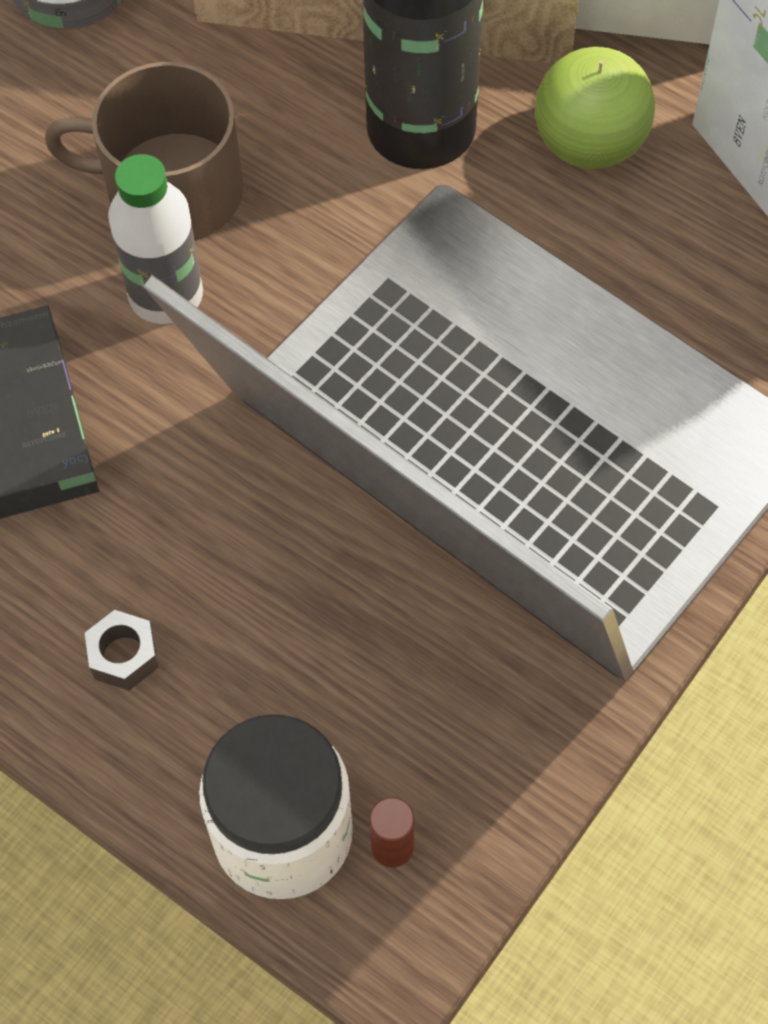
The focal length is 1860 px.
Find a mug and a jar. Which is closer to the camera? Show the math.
Mug: at (166, 130), depth ≈ 127.5 cm
Jar: at (277, 806), depth ≈ 97.0 cm
Compare the depths: 97.0 < 127.5
Closer: jar
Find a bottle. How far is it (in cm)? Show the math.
Location: (153, 236)
Opposite edges: (115, 246), (192, 231)
Size in the image = √((192 − 115)² + (246 − 231)²) = 78 px
Real size ≈ 4.9 cm
Depth = focal length × real size ÷ size in the image = 1860 × 4.9 ÷ 78 = 116.8 cm
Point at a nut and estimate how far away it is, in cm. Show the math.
Location: (113, 632)
Opposite edges: (115, 610), (127, 689)
Size in the image = √((127 − 115)² + (689 − 610)²) = 80 px
Real size ≈ 4.8 cm
Depth = focal length × real size ÷ size in the image = 1860 × 4.8 ÷ 80 = 111.6 cm
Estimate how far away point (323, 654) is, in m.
1.113
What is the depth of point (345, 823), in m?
1.003
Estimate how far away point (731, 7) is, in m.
1.162
